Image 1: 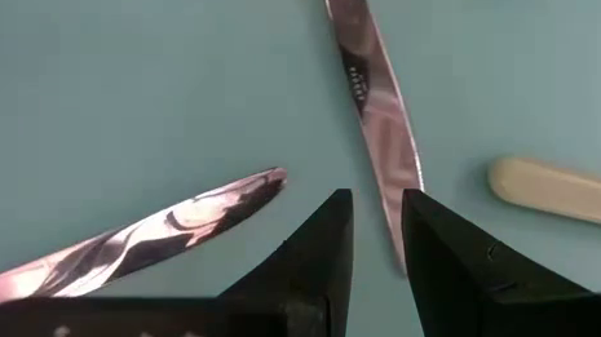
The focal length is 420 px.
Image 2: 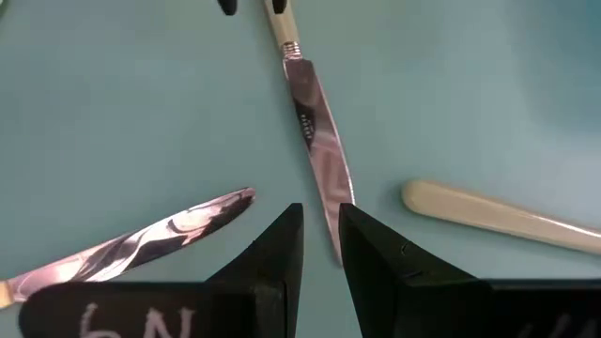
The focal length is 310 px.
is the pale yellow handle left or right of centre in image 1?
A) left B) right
B

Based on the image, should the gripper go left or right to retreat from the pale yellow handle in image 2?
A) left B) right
A

